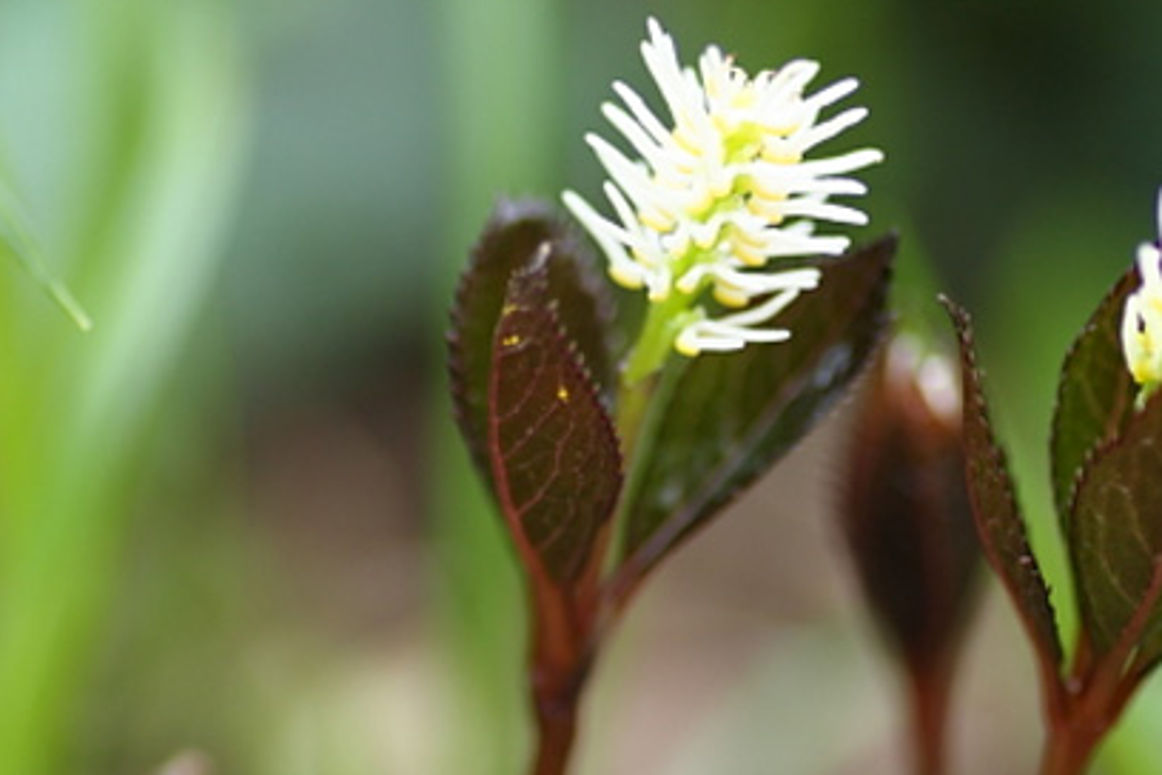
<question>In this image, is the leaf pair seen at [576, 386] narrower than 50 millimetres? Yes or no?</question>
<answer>yes</answer>
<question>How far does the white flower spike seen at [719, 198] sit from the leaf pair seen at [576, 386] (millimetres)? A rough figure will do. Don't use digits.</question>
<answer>fifteen millimetres</answer>
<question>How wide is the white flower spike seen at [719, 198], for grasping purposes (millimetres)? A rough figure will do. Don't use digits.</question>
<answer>sixteen millimetres</answer>
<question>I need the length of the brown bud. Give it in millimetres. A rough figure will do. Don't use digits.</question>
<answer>twenty-four millimetres</answer>
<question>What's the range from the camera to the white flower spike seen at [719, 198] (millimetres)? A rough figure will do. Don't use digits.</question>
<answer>one hundred eighty-seven millimetres</answer>
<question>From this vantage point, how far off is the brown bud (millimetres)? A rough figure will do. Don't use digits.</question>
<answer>two hundred thirty millimetres</answer>
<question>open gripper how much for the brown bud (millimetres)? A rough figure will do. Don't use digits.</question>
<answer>nine millimetres</answer>
